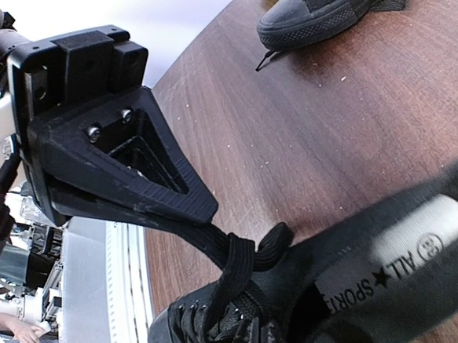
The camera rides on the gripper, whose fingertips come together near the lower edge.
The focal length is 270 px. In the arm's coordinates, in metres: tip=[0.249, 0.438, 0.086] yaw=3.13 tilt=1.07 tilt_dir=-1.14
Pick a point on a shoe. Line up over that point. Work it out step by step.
Shoe: pixel (348, 294)
Spot straight below the gripper: (298, 326)
Offset right in the picture ≈ 0.023 m
Offset up in the picture ≈ 0.012 m
Picture right, in the arm's axes = (cos(yaw), sin(yaw)) = (cos(3.13), sin(3.13)) = (-1.000, 0.012)
Picture up, in the arm's axes = (-sin(yaw), cos(yaw)) = (-0.012, -1.000)
Move = offset right × picture right + offset up × picture up = 0.023 × (-1.000, 0.012) + 0.012 × (-0.012, -1.000) = (-0.023, -0.012) m
New position = tip + move = (0.249, 0.438) + (-0.023, -0.012) = (0.226, 0.426) m
Length of the move = √((-0.023)² + (-0.012)²) = 0.026 m
Lined up to begin with (within 0.02 m)? 0.026 ≥ 0.02, so no
